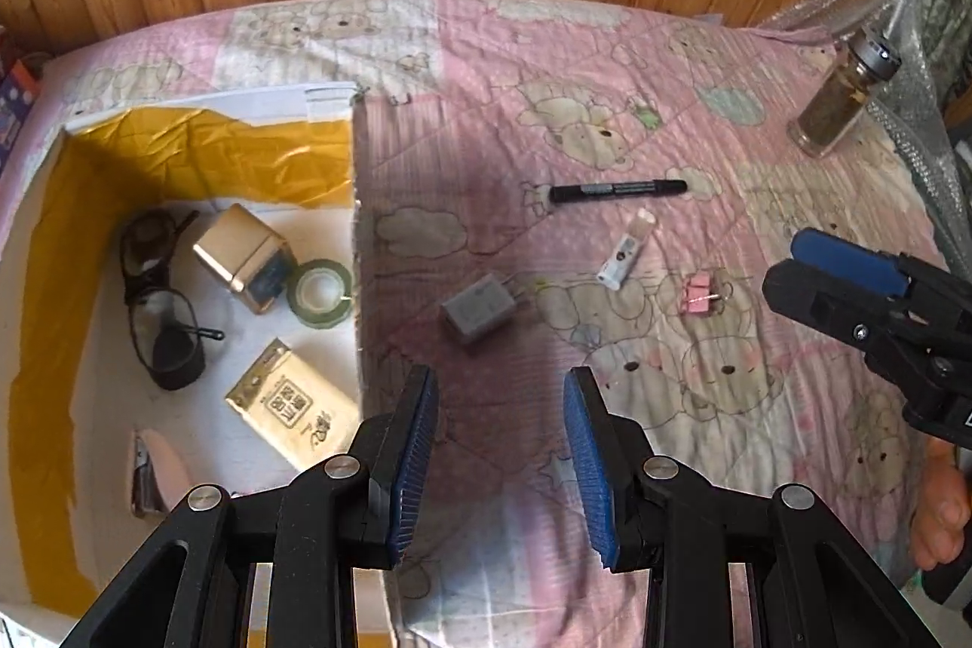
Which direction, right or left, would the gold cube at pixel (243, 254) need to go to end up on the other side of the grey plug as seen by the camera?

Right

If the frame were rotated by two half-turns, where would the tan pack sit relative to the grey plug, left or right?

Left

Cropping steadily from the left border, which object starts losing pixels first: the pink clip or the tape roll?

The tape roll

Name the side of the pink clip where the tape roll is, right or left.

Left

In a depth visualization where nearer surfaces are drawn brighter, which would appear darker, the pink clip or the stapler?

The pink clip

